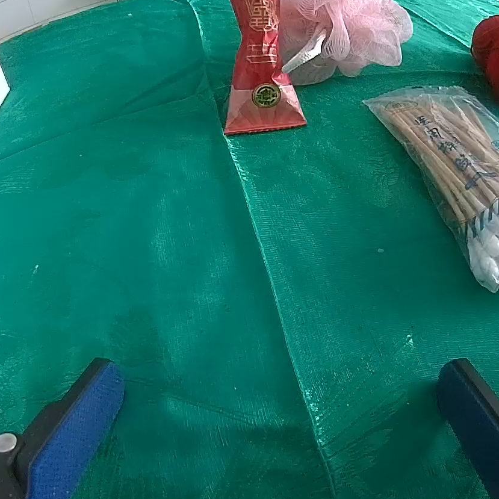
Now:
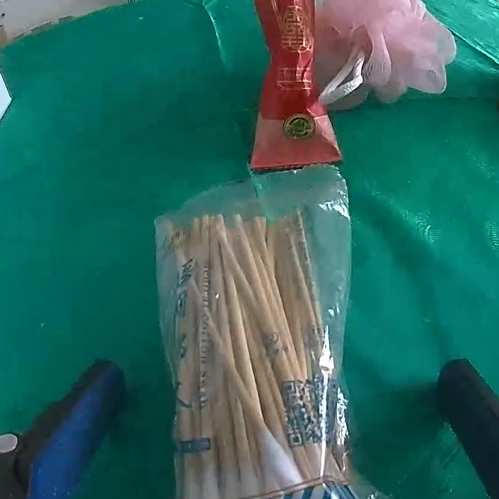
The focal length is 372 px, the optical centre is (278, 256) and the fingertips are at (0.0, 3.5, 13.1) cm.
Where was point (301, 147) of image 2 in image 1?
[269, 113]
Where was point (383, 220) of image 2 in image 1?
[345, 173]
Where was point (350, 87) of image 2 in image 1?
[308, 56]
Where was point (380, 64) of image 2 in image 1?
[340, 40]
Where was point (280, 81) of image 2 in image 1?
[248, 56]
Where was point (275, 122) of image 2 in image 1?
[245, 92]
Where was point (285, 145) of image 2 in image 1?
[254, 112]
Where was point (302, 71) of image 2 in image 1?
[268, 47]
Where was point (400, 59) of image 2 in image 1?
[359, 35]
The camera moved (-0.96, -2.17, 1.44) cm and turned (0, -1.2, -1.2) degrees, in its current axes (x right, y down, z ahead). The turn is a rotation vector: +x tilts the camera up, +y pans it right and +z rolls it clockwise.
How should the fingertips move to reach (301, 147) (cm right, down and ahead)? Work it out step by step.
In image 1: (269, 113)
Lens distortion: too large to triangulate
Depth by eye ~ 16.0 cm
Right of the camera = (x - centre x) * depth / focal length = (301 - 278) * 16.0 / 372 = 1.0 cm
Down from the camera = (y - centre y) * depth / focal length = (147 - 256) * 16.0 / 372 = -4.7 cm
From the fingertips = (right, down, depth) - fingertips = (1.0, -4.7, 16.0) - (0.0, 3.5, 13.1) = (1.0, -8.2, 2.9) cm
Between the fingers? no
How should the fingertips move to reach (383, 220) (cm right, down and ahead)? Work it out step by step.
In image 1: (345, 173)
Lens distortion: small
Corrected for the turn = (345, 173) rotated by (0, 1.2, 1.2) degrees = (355, 174)
Parallax in y = 174 - 220 = -46 px
Pixels from centre = 174 - 256 = -82 px
Depth = (focal length * move down - pixels from centre * move ahead) / parallax = (372 * (-2.17) - (-82) * 1.44) / (-46) = (-807.24 - (-118.08)) / (-46) = -689.16 / (-46) = 15.0 cm
Right of the camera ~ 4.4 cm
Down from the camera ~ -1.5 cm
From the fingertips = (right, down, depth) - fingertips = (4.4, -1.5, 15.0) - (0.0, 3.5, 13.1) = (4.4, -5.0, 1.9) cm
Between the fingers? no
